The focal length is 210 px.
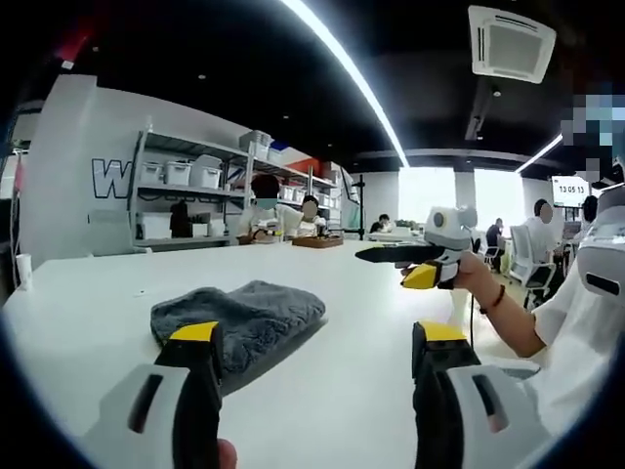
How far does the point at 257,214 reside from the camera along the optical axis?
5.351 feet

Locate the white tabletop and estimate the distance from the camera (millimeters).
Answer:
[352, 371], 202 millimeters

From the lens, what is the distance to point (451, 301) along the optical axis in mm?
401

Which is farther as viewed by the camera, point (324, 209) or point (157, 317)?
point (324, 209)

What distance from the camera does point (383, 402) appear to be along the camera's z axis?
146mm

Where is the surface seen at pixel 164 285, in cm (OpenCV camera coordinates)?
(-38.6, 13.1, 40.9)

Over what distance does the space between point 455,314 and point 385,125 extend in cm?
329.2

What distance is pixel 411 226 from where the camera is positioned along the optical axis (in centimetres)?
355.3

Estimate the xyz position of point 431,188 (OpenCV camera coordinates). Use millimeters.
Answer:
(3241, -1300, 5074)

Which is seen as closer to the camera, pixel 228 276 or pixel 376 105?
pixel 228 276

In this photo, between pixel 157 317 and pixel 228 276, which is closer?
pixel 157 317

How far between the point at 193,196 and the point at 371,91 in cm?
272.2

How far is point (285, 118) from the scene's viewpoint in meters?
3.26

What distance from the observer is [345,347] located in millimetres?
257

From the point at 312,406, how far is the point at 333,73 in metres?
3.02

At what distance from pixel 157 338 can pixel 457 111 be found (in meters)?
4.28

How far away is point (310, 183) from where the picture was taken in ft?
12.60

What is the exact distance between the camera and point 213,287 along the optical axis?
0.28 metres
